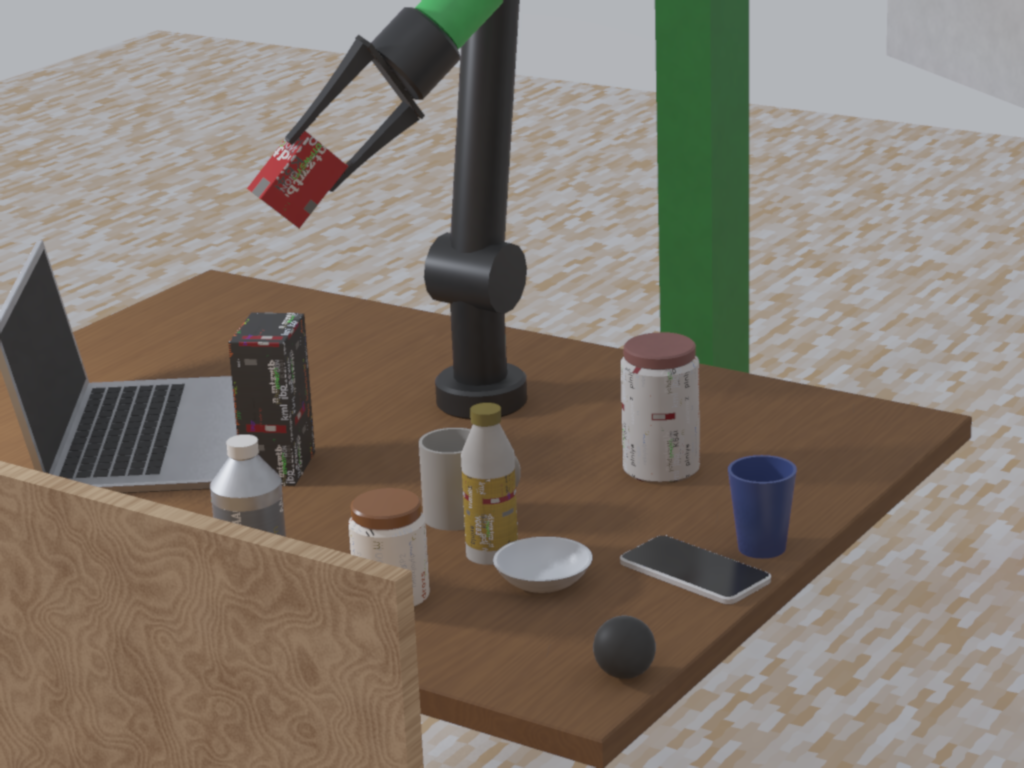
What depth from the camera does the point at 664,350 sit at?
94.81 inches

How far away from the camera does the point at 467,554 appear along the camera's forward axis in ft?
7.54

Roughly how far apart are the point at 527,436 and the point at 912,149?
425.1cm

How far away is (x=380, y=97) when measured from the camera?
7392 mm

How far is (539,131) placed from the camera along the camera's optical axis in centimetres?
694.3

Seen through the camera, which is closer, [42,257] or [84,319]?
[42,257]

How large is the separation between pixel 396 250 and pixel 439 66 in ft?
11.94

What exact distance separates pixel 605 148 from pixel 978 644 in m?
3.13

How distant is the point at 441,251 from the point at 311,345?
343mm

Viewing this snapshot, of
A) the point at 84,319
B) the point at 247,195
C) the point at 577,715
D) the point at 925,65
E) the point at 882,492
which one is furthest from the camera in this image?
the point at 925,65

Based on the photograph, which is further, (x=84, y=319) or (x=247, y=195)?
(x=247, y=195)

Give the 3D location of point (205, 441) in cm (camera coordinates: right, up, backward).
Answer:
(-34.6, -6.5, -257.4)

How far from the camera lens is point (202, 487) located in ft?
8.13

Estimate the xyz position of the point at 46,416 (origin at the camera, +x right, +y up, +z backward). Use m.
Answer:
(-0.516, -0.036, -2.529)

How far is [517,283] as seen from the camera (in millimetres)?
2613

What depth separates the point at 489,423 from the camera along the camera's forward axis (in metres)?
2.24

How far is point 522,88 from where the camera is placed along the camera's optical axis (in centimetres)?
742.7
